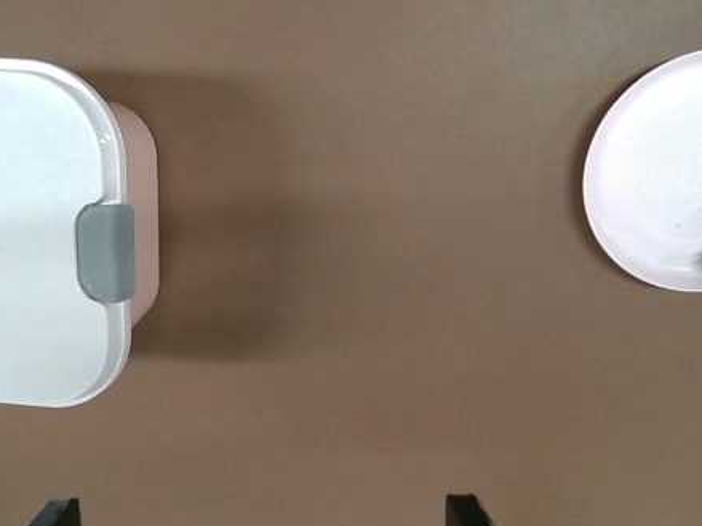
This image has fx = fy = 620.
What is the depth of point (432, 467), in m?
0.581
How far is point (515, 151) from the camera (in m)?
0.500
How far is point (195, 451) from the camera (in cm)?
61.2
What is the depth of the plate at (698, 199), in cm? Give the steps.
Physical span ≈ 18.5 cm
Endpoints: (698, 51), (698, 291)
Span in the image = 291 - 51 = 240 px
Depth = focal length * physical span / span in the image = 620 * 18.5 / 240 = 47.8 cm
